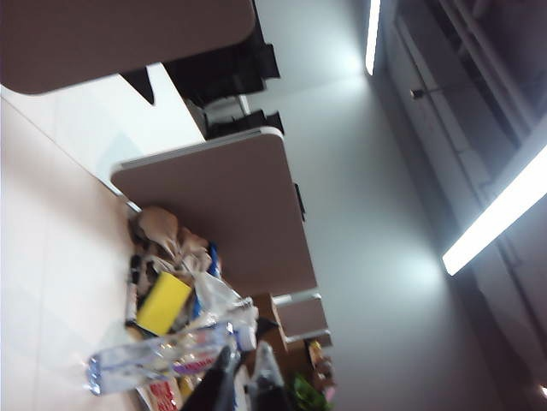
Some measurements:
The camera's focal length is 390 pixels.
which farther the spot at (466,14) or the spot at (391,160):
The spot at (391,160)
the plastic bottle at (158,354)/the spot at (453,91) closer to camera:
The plastic bottle at (158,354)
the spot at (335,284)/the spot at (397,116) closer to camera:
The spot at (335,284)
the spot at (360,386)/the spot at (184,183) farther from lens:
The spot at (360,386)
